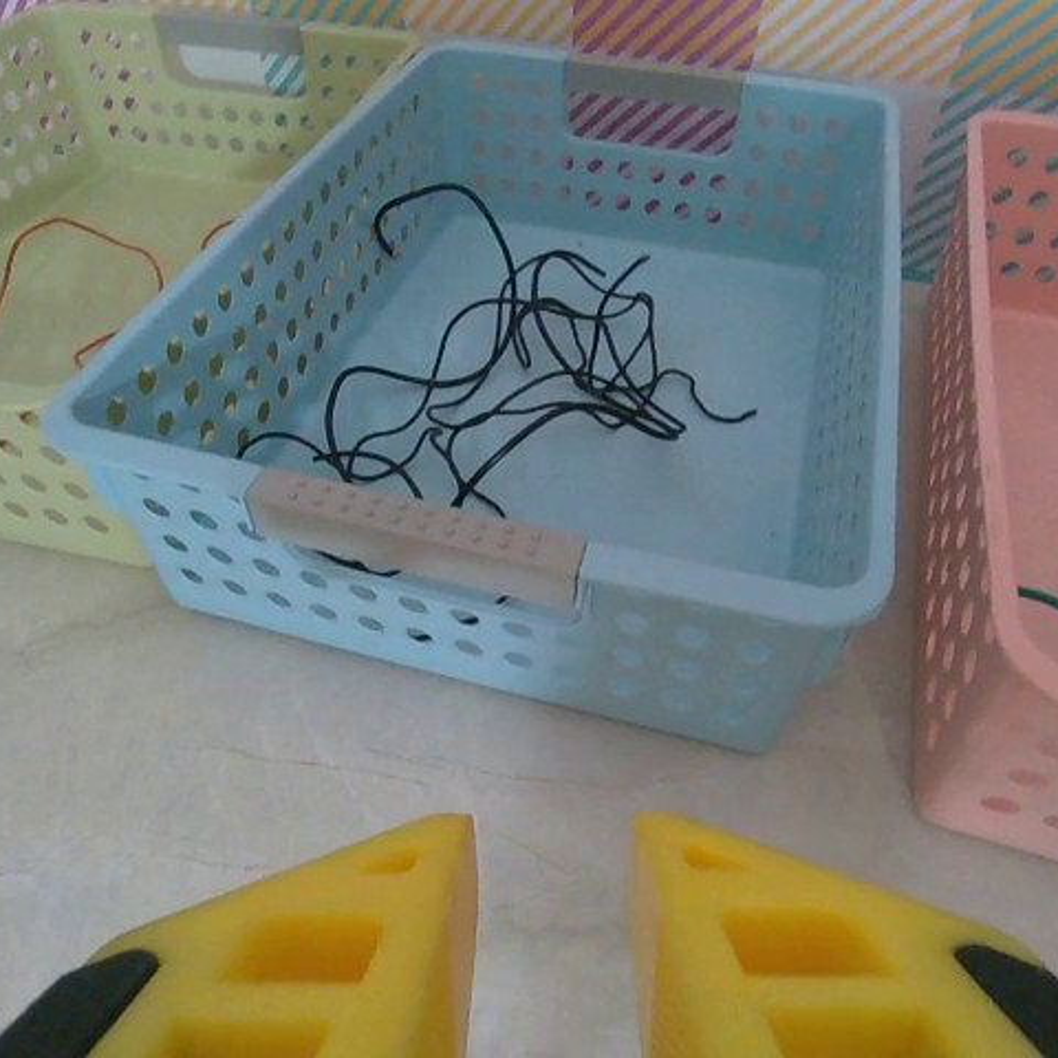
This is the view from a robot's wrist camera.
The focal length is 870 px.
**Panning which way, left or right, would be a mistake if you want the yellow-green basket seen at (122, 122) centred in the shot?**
right

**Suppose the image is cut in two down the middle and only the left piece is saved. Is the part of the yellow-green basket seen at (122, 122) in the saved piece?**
yes

